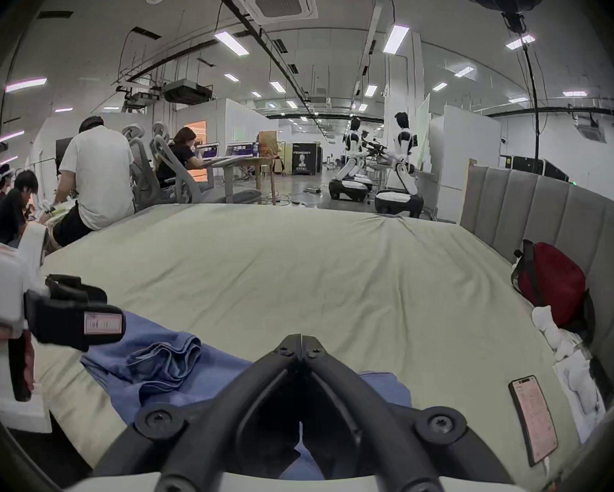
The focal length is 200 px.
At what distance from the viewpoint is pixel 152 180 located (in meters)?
1.32

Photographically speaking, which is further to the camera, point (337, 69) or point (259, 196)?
point (337, 69)

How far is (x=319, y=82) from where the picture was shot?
20.536ft

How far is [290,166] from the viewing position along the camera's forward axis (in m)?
7.15

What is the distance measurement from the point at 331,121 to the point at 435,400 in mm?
8224

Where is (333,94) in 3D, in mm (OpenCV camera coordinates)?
(1061, -5966, 6616)

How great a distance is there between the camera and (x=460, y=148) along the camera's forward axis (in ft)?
7.01

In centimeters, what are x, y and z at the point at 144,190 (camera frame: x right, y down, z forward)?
(-138.2, -47.8, 133.9)

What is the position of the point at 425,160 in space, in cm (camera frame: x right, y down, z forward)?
(197.8, -142.9, 284.7)

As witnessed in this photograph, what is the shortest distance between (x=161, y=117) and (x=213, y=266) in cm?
828.8

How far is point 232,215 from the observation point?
904 mm

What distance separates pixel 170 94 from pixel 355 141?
19.919 ft

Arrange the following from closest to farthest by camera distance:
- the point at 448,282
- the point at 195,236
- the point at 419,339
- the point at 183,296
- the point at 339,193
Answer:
the point at 419,339
the point at 183,296
the point at 448,282
the point at 195,236
the point at 339,193

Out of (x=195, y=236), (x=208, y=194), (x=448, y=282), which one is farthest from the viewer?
(x=208, y=194)

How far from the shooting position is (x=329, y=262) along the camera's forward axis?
529mm

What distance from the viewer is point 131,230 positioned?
730mm

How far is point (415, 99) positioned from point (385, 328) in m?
6.32

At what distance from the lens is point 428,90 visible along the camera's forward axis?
4672 millimetres

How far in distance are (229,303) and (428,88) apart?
7991 mm

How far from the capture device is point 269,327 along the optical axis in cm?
31.6

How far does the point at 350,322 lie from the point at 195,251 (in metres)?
0.48

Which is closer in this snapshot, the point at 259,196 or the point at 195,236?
the point at 195,236

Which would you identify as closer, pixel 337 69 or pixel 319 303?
pixel 319 303
